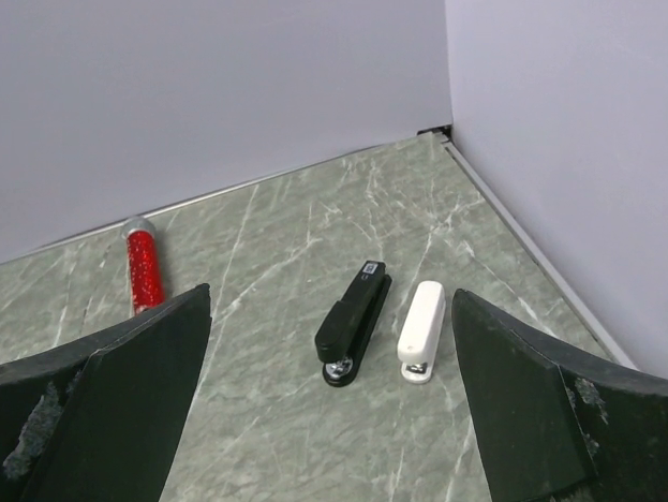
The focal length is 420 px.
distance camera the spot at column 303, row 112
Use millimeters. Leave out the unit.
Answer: 717
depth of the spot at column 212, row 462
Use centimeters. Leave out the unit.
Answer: 41.4
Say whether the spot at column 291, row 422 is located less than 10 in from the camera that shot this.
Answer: no
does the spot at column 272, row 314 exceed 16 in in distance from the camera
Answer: yes
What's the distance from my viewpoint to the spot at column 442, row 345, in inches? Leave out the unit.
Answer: 17.4
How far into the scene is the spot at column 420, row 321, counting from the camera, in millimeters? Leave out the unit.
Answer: 414
